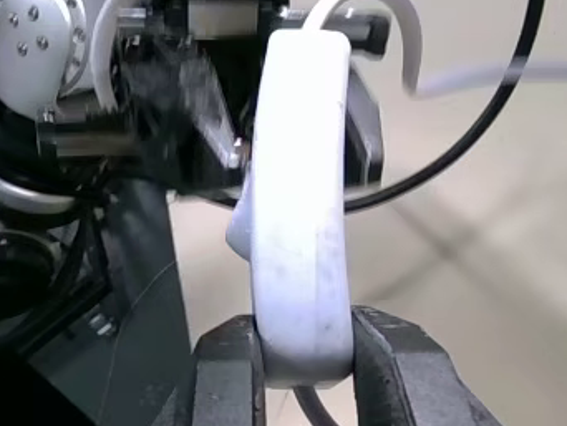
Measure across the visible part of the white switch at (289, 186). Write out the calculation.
Actual span ≈ 5.7 cm
Edge pixels: (289, 30), (291, 386)
Apparent span = √((291 - 289)² + (386 - 30)²) = 356 px
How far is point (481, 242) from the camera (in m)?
0.294
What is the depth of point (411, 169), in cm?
35.5
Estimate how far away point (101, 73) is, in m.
0.232
